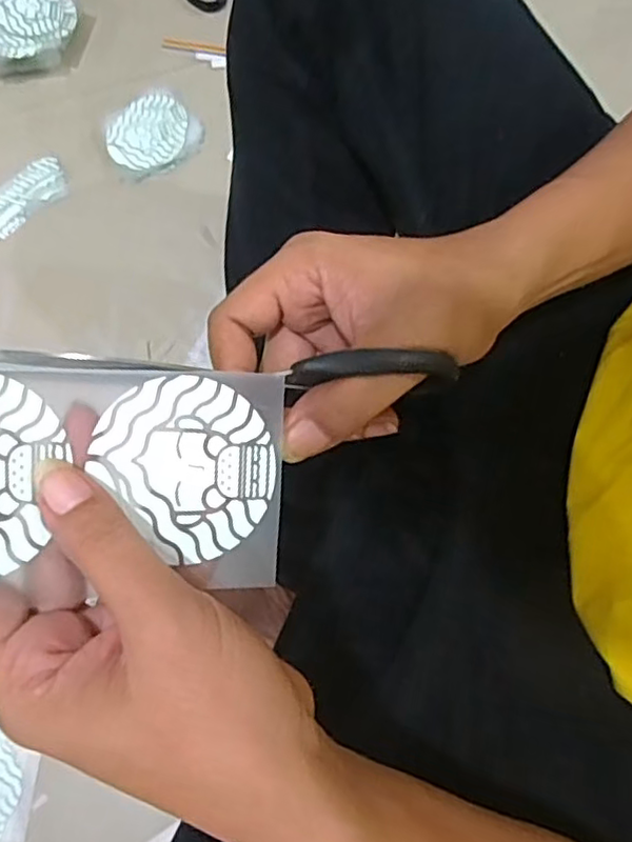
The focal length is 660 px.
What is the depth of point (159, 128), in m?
0.671
